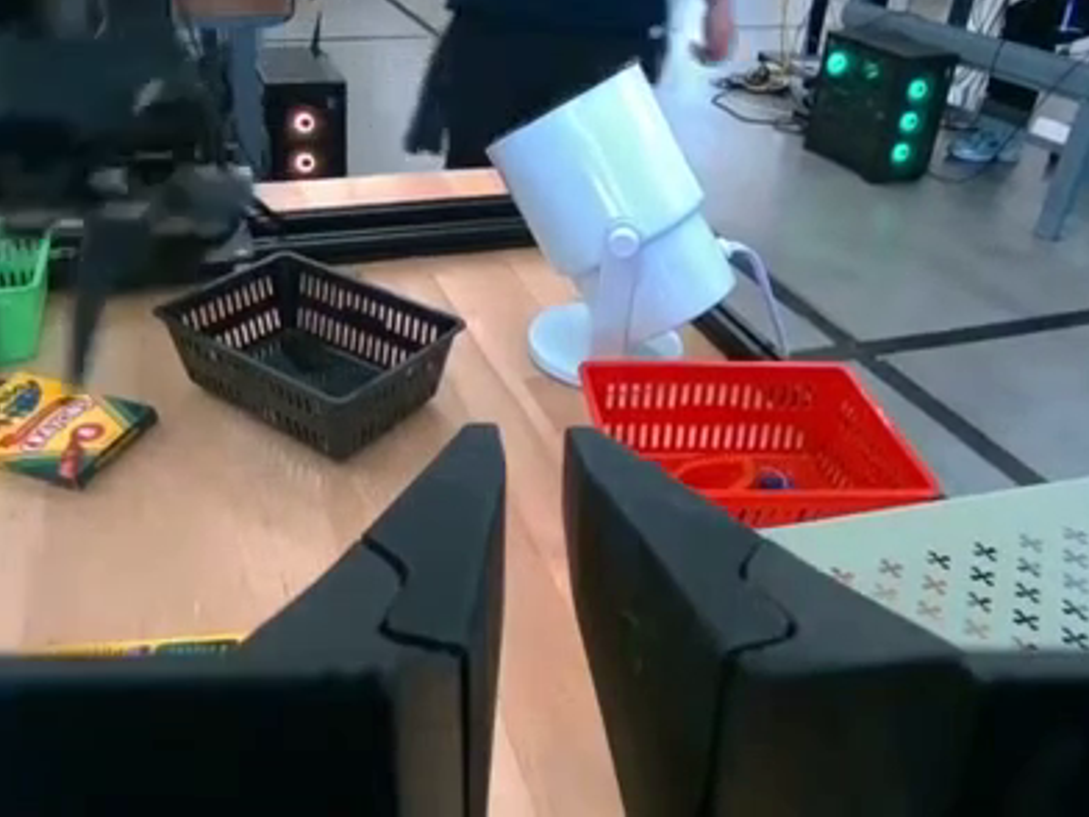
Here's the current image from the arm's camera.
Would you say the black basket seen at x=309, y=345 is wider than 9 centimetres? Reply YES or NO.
YES
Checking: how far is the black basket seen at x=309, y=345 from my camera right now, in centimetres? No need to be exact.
approx. 60 centimetres
